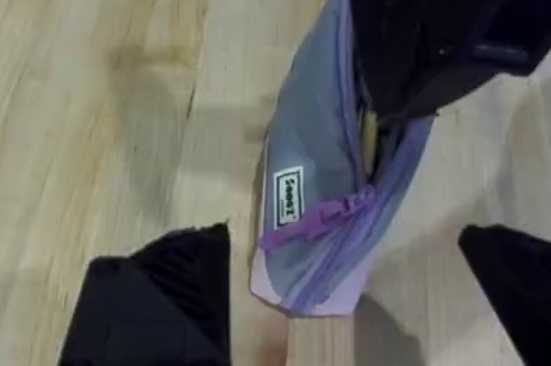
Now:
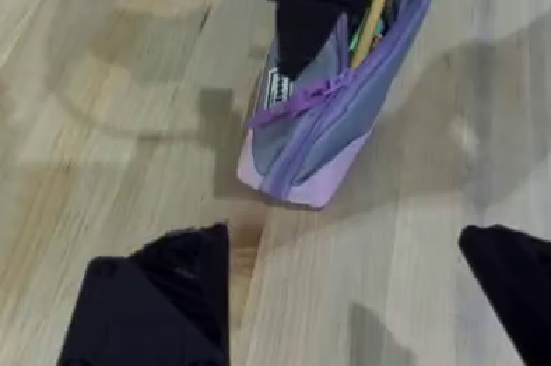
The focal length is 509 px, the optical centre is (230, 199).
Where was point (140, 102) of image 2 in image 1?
[134, 212]
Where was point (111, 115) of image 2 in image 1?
[104, 232]
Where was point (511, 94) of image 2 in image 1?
[529, 145]
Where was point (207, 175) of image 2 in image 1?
hidden
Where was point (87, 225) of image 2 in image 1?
out of view
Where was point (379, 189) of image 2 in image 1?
[406, 279]
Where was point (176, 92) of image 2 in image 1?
[172, 195]
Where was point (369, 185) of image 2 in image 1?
[395, 276]
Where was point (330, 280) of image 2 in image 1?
out of view
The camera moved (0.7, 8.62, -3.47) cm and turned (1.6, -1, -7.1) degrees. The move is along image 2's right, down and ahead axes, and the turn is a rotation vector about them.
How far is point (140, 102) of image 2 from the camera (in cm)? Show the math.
In image 1: (134, 212)
Lens distortion: small
Without the rotation = (134, 212) rotated by (-1.6, 1, 7.1) degrees = (141, 215)
Parallax in y = 215 − 102 = 113 px
Pixels from centre = 215 − 199 = 16 px
Depth = (focal length × move down − pixels from centre × move ahead) ÷ parallax = (509 × 8.62 − 16 × (-3.47)) ÷ 113 = (4387.58 − (-55.52)) ÷ 113 = 4443.1 ÷ 113 = 39.3 cm
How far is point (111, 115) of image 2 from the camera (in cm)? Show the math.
In image 1: (104, 232)
Lens distortion: small
Without the rotation = (104, 232) rotated by (-1.6, 1, 7.1) degrees = (109, 231)
Parallax in y = 231 − 115 = 116 px
Pixels from centre = 231 − 199 = 32 px
Depth = (focal length × move down − pixels from centre × move ahead) ÷ parallax = (509 × 8.62 − 32 × (-3.47)) ÷ 116 = (4387.58 − (-111.04)) ÷ 116 = 4498.62 ÷ 116 = 38.8 cm
